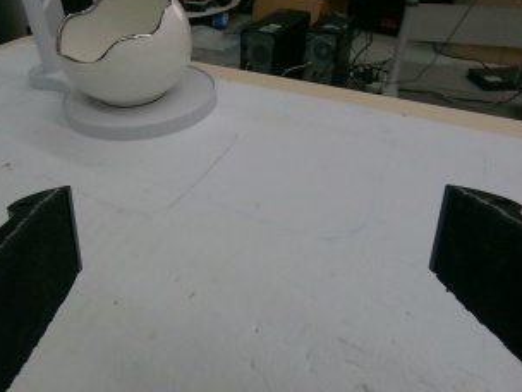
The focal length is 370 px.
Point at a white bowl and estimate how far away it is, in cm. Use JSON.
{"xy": [124, 40], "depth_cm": 31.7}
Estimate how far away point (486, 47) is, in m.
2.06
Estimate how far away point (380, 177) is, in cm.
29.3
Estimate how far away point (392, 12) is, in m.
2.26
